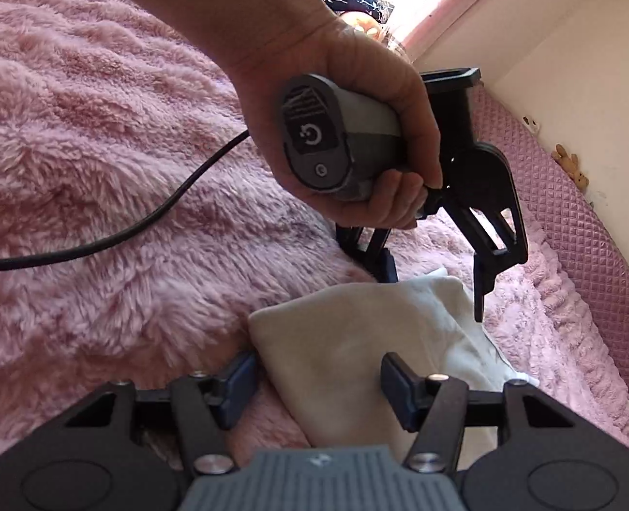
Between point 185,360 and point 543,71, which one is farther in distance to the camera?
point 543,71

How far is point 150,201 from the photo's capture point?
0.16 meters

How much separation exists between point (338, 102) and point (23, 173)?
128mm

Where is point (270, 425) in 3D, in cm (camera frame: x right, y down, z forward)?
(-1.7, 6.6, 12.9)

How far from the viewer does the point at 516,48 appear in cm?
176.0

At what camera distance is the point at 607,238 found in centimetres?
146.3

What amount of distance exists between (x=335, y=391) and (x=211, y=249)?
0.09 metres

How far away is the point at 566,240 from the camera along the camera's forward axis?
1554 millimetres

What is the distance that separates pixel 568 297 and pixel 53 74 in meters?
1.70

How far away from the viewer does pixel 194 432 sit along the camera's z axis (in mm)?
65

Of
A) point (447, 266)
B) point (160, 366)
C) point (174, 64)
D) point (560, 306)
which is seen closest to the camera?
point (160, 366)

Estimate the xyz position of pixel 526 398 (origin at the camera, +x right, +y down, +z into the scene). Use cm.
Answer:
(5.2, 3.4, 7.2)

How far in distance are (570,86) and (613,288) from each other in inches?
51.22

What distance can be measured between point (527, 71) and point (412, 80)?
2.48 metres

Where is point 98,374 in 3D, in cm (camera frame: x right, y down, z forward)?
(-6.9, 3.7, 9.6)

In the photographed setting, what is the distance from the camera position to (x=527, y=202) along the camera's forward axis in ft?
5.51

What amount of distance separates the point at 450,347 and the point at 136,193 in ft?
0.71

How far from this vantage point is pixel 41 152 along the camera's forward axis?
0.402 feet

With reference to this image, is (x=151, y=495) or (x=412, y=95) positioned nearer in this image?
(x=151, y=495)

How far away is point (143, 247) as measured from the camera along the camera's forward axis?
0.465 ft

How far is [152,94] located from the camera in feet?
0.70

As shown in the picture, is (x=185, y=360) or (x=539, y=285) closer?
(x=185, y=360)

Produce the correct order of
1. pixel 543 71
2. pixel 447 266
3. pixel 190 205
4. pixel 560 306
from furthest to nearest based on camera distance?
pixel 543 71, pixel 560 306, pixel 447 266, pixel 190 205
